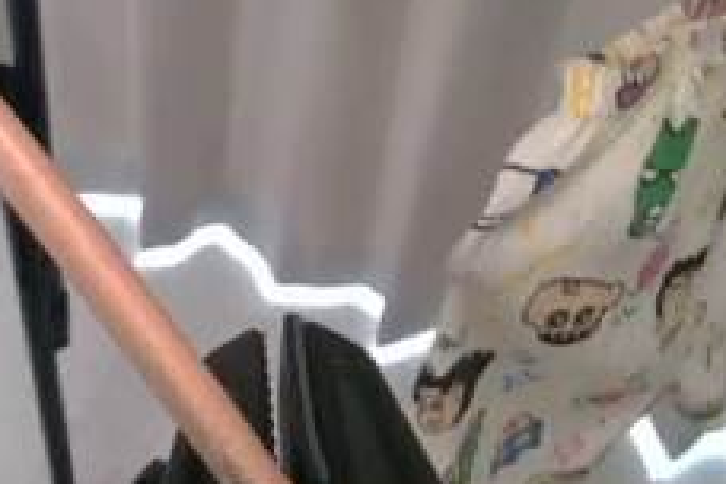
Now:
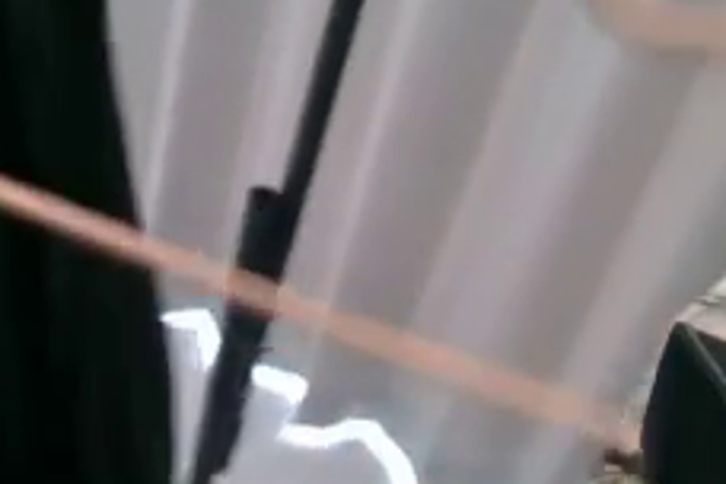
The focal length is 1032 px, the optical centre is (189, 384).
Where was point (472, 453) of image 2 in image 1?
[321, 238]
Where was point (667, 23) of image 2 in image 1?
out of view
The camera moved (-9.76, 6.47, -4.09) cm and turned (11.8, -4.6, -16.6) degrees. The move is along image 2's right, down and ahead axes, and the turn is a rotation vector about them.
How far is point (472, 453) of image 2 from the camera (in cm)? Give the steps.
Same point in image 1: (321, 238)
Lens distortion: small
Without the rotation = (321, 238) rotated by (-11.8, 4.6, 16.6) degrees = (411, 505)
Shift in x = 411 - 472 = -61 px
Pixels from centre = 411 - 189 = 222 px
Depth = (focal length * move right - pixels from centre * move ahead) / shift = (1032 * (-9.76) - 222 * (-4.09)) / (-61) = (-10072.32 - (-907.98)) / (-61) = -9164.34 / (-61) = 150.2 cm
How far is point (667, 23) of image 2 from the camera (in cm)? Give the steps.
Same point in image 1: out of view, so can't triangulate
Estimated depth: about 107.6 cm
